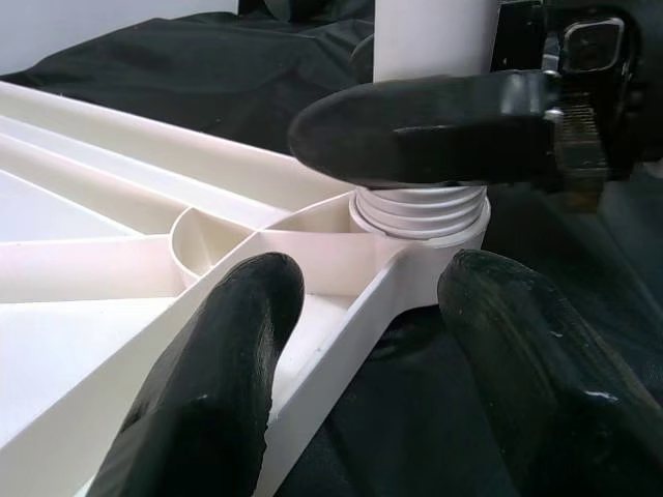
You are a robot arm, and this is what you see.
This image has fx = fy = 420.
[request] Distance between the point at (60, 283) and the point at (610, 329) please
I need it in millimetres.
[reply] 219 millimetres
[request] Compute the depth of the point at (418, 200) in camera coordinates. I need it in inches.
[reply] 5.4 inches
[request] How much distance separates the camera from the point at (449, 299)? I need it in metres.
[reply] 0.095 metres
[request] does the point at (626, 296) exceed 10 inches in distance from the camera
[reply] no
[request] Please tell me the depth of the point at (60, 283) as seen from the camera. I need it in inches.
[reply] 7.2 inches
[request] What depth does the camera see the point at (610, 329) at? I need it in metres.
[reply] 0.156 metres
